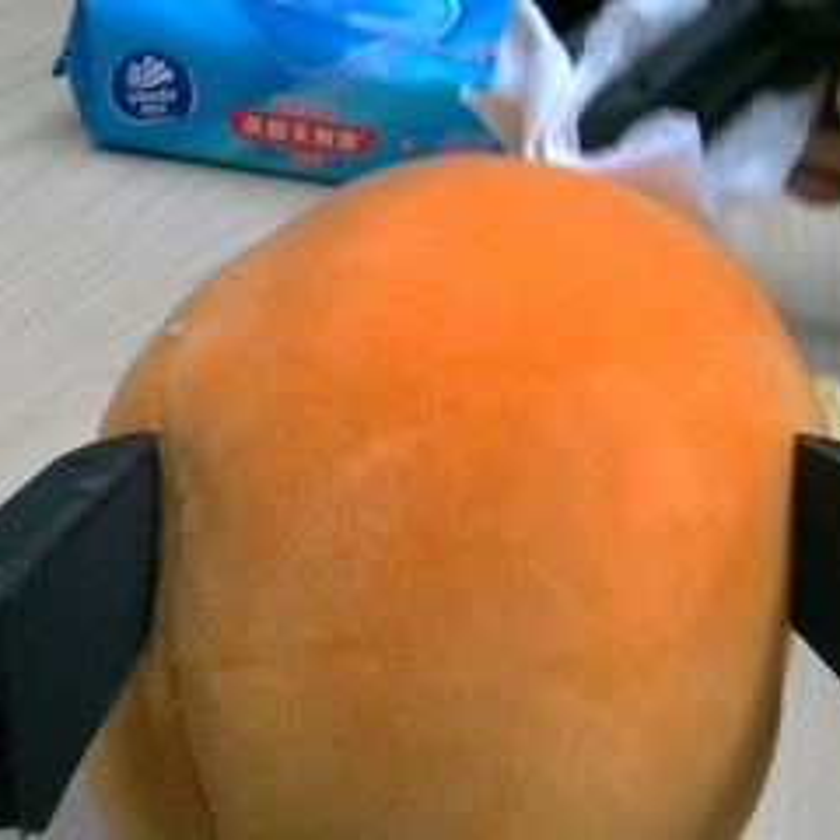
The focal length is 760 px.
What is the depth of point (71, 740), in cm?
7.1
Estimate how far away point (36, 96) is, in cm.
35.9
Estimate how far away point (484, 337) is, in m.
0.083
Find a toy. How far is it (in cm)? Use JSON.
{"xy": [449, 509], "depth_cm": 7.9}
